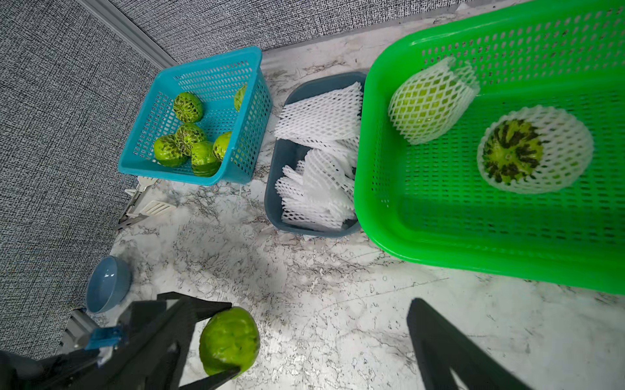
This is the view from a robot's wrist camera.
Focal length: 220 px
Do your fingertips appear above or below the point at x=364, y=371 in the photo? Above
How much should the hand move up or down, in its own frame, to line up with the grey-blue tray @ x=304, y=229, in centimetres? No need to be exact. Down 11 centimeters
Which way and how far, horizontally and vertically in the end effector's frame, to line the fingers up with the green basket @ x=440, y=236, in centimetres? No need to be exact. Right 18 centimeters; down 9 centimeters
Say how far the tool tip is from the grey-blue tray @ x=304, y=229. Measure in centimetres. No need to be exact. Approx. 23 centimeters
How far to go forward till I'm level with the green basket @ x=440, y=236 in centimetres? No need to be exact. Approx. 17 centimeters
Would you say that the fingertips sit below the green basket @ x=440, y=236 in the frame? Yes
